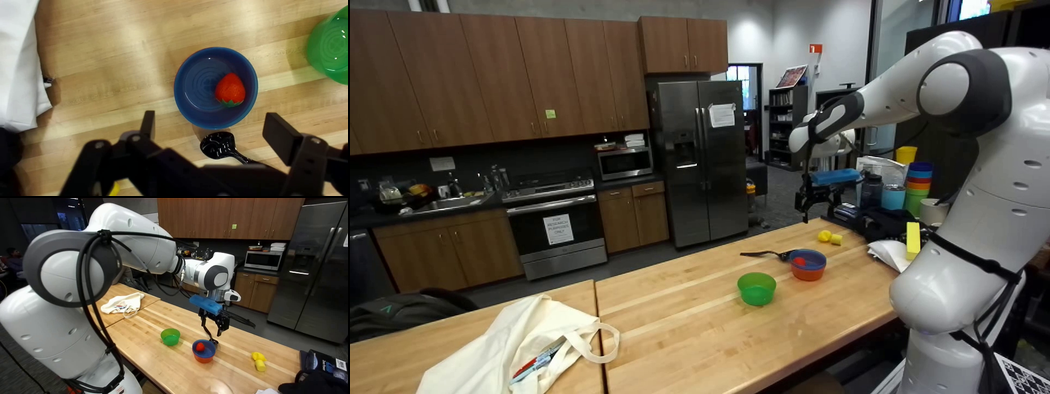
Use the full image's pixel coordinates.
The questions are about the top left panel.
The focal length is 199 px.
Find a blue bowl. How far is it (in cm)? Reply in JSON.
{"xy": [201, 82], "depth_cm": 32.2}
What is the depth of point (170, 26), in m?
0.321
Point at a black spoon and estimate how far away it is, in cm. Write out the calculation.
Location: (218, 145)
Edge pixels: (228, 156), (232, 133)
Size in pixels = sqrt((232 - 228)^2 + (156 - 133)^2) = 23 px
Real size: about 4.3 cm
Depth = focal length * real size / size in pixels = 199 * 4.3 / 23 = 37.2 cm
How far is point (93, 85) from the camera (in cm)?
34.1
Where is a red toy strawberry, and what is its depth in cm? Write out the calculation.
Location: (230, 88)
Edge pixels: (220, 80), (241, 102)
Size in pixels = sqrt((241 - 220)^2 + (102 - 80)^2) = 30 px
Real size: about 4.4 cm
Depth = focal length * real size / size in pixels = 199 * 4.4 / 30 = 29.2 cm
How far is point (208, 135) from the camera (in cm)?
32.0
